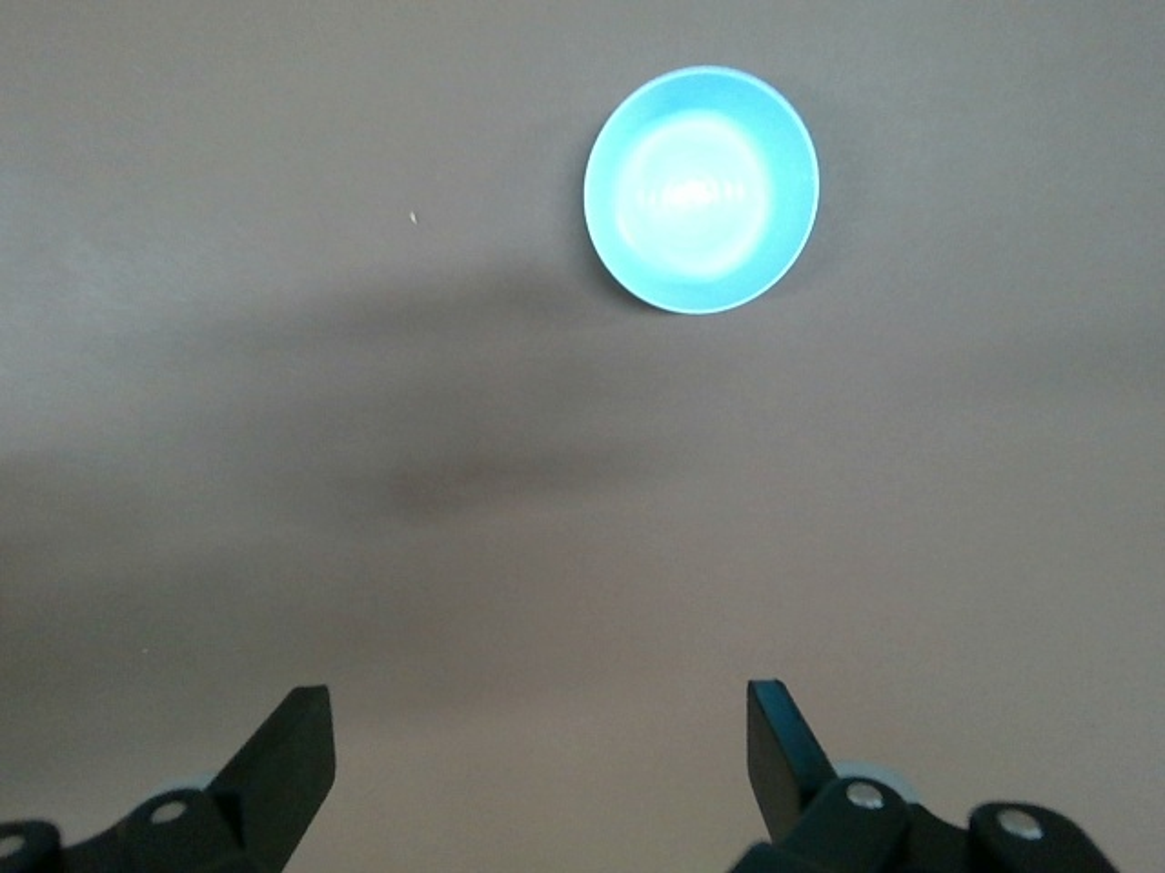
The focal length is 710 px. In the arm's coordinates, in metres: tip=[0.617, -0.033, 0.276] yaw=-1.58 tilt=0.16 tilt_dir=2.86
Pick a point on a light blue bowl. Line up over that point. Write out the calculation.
Light blue bowl: at (701, 168)
Spot straight below the gripper: (584, 414)
Gap right in the image ≈ 0.068 m
Gap up in the image ≈ 0.142 m
Image right, in the arm's axes = (cos(yaw), sin(yaw)) = (cos(-1.58), sin(-1.58)) = (-0.009, -1.000)
Image up, in the arm's axes = (-sin(yaw), cos(yaw)) = (1.000, -0.009)
Move = gap right · image right + gap up · image up = 0.068 · (-0.009, -1.000) + 0.142 · (1.000, -0.009) = (0.141, -0.069) m
Goal = tip + move = (0.617, -0.033) + (0.141, -0.069) = (0.758, -0.102) m
Distance to move = √(0.141² + (-0.069)²) = 0.157 m
Lined up before moving (within 0.02 m)? 0.157 ≥ 0.02, so no
